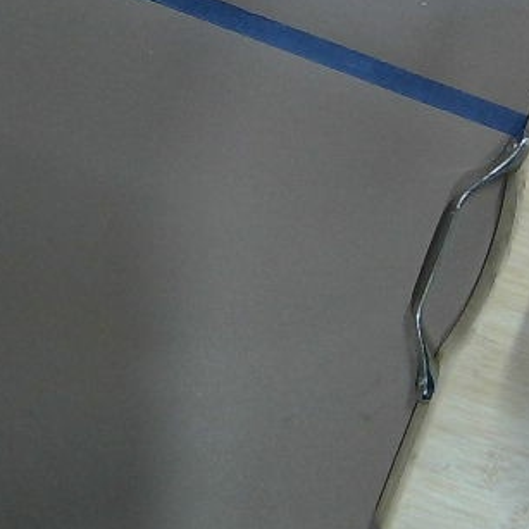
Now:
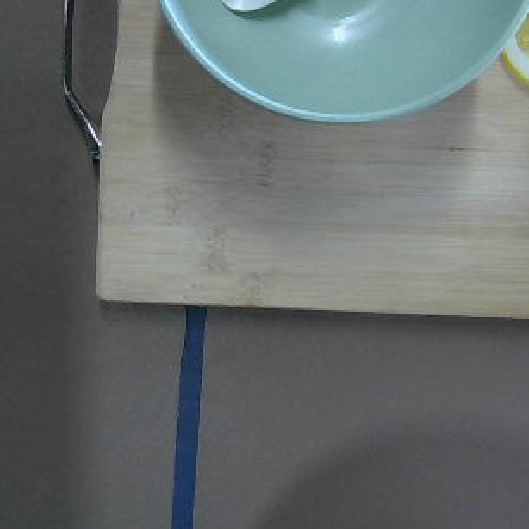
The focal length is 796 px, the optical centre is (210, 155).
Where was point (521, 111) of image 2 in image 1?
out of view
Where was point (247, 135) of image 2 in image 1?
out of view
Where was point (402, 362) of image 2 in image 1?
out of view
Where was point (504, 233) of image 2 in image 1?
out of view
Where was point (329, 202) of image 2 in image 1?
out of view
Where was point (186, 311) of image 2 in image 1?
out of view
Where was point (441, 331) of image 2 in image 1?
out of view
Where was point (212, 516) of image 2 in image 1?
out of view
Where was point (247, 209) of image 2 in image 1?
out of view
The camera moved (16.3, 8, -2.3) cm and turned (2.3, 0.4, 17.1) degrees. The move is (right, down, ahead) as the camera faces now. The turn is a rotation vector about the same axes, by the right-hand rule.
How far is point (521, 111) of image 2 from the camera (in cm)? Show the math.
In image 1: out of view, so can't triangulate
Depth ~ 34.5 cm
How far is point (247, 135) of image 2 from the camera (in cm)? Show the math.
In image 1: out of view, so can't triangulate
Depth ~ 34.3 cm
